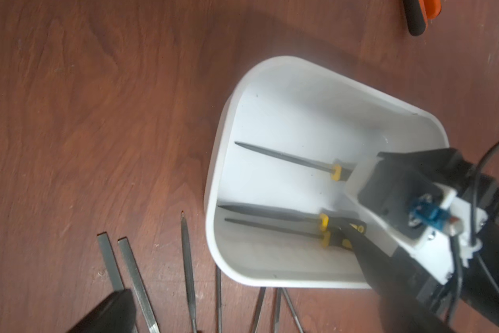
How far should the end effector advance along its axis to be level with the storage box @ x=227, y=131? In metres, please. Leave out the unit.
0.107
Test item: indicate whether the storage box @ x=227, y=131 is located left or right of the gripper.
left
